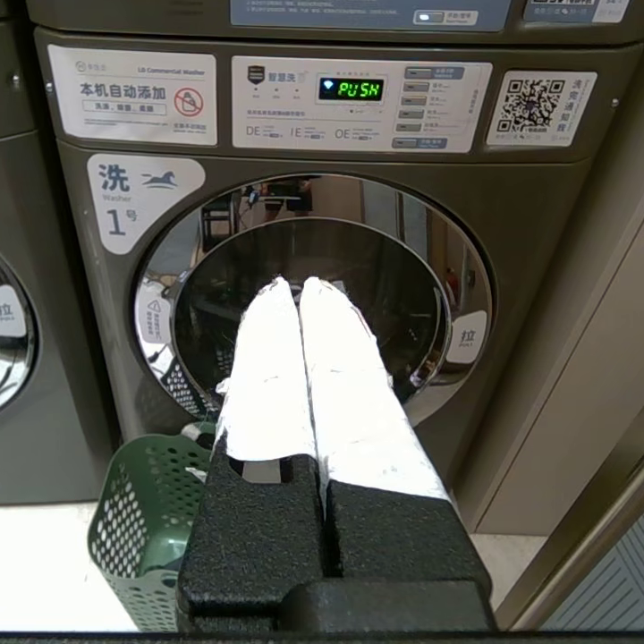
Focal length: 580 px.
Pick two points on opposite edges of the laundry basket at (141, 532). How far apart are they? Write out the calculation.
Real size ≈ 29.2 cm
Opposite edges: (126, 610), (161, 435)
Size in pixels = √((161 − 126)² + (610 − 435)²) = 178 px
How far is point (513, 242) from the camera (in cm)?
77.2
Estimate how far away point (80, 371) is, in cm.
102.7
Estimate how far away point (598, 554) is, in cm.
58.9
